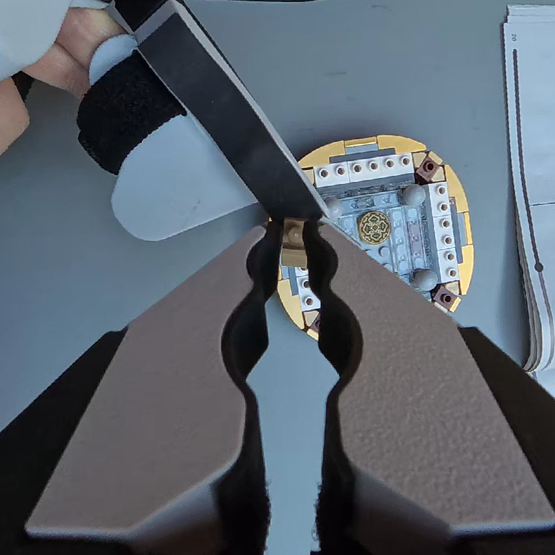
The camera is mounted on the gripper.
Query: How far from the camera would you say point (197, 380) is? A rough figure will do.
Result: Maybe 9 centimetres.
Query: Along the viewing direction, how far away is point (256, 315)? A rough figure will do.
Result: Somewhere near 10 centimetres.
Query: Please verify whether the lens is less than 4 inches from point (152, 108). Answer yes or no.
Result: no
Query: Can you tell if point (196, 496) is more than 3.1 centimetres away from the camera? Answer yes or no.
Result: yes
